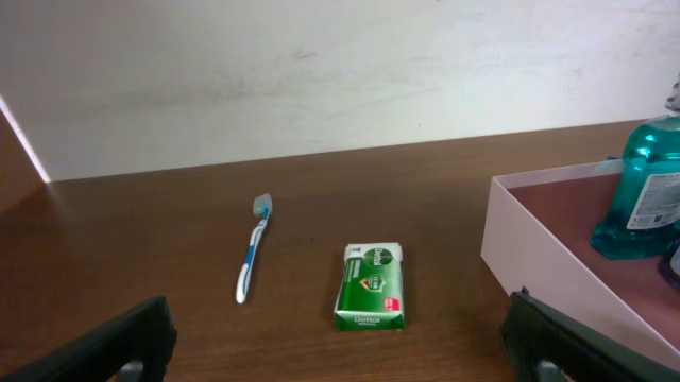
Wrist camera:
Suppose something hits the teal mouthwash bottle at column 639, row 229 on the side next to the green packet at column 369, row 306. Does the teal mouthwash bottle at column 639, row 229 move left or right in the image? right
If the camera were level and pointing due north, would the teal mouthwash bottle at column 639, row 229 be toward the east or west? east
